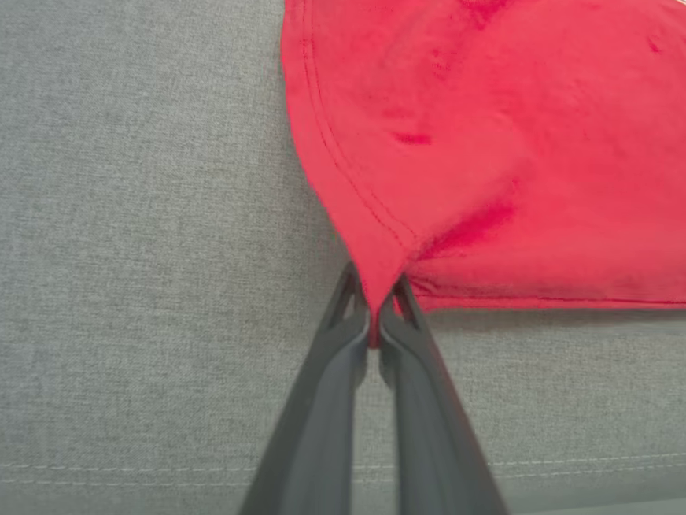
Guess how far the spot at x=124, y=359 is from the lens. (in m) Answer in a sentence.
The depth of the spot at x=124, y=359 is 0.156 m.

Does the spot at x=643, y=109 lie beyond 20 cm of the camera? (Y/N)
Y

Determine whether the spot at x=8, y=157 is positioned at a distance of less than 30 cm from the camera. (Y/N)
Y

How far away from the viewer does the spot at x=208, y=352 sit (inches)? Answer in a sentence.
The depth of the spot at x=208, y=352 is 6.3 in.

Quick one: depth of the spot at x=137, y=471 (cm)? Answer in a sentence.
The camera sees the spot at x=137, y=471 at a depth of 15.1 cm.

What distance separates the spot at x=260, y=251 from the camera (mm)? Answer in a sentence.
Along the camera's viewing axis, the spot at x=260, y=251 is 173 mm out.

